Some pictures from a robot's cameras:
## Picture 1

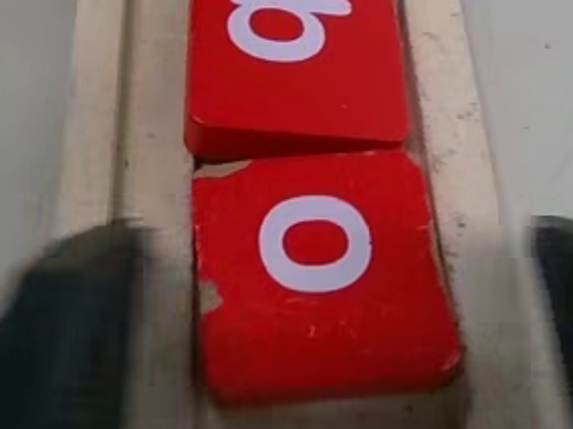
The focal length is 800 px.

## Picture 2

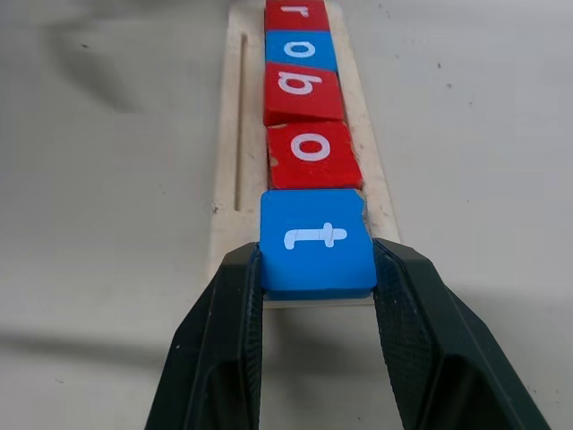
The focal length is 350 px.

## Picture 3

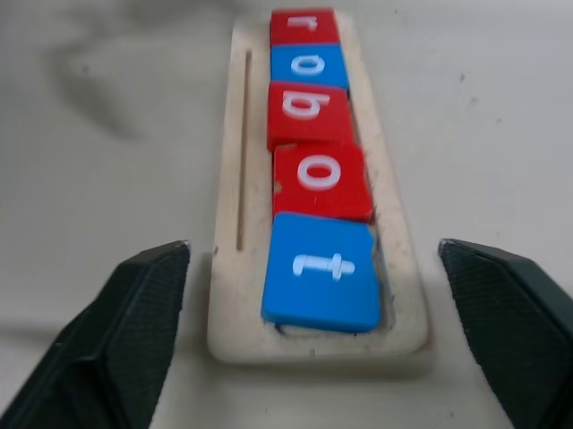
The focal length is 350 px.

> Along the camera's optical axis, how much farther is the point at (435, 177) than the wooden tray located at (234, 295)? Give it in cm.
2.3
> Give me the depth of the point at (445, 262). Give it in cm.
9.6
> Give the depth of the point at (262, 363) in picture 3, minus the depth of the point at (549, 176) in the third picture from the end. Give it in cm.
-2.5
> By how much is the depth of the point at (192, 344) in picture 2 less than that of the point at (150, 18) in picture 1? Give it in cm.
6.0
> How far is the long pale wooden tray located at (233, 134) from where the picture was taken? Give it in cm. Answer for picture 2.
14.1
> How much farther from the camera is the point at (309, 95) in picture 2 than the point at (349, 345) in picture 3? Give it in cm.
4.6
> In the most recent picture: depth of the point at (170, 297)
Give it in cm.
8.1
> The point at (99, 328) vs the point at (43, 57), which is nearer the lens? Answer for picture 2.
point at (99, 328)
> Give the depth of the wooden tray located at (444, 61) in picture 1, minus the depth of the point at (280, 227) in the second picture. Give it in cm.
2.4
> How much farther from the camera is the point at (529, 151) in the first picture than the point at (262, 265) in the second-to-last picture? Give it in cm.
2.8
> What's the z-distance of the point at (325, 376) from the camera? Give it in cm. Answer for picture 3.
9.0
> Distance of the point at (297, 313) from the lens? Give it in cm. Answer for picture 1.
9.4
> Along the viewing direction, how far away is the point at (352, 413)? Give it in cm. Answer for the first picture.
9.8
